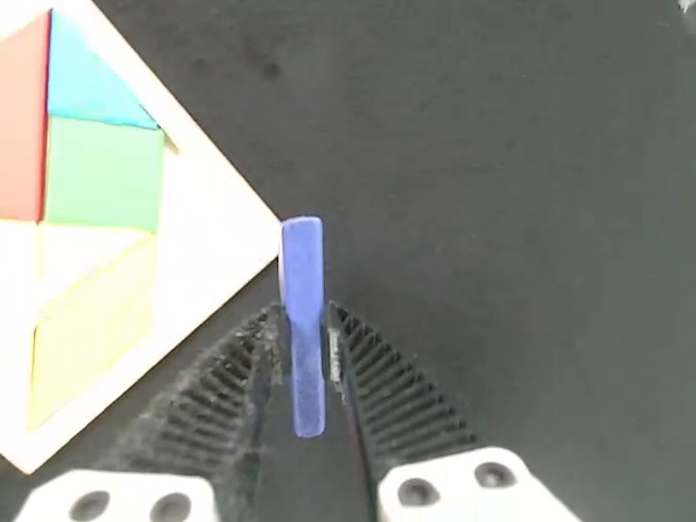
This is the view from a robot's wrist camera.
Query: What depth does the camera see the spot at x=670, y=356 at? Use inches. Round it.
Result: 11in
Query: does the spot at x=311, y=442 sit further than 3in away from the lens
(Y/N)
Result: Y
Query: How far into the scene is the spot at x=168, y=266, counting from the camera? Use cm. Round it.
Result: 18cm
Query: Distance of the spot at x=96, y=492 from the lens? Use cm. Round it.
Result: 7cm
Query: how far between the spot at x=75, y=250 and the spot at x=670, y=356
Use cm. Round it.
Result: 31cm
